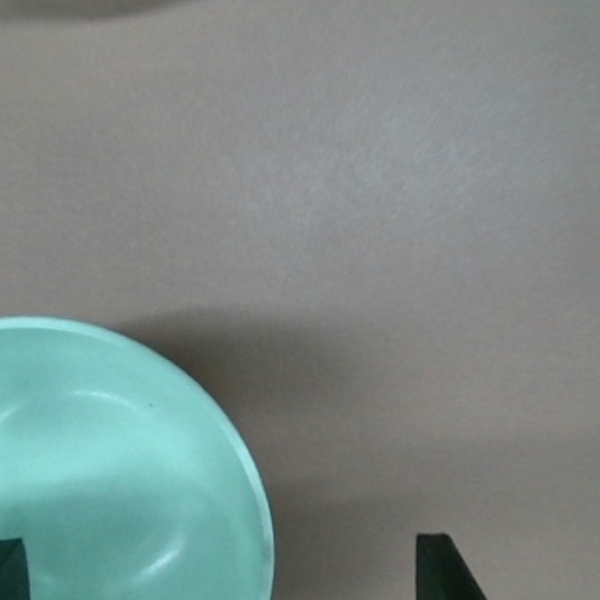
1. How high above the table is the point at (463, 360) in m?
0.000 m.
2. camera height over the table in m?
0.228 m.
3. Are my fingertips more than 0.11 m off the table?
No.
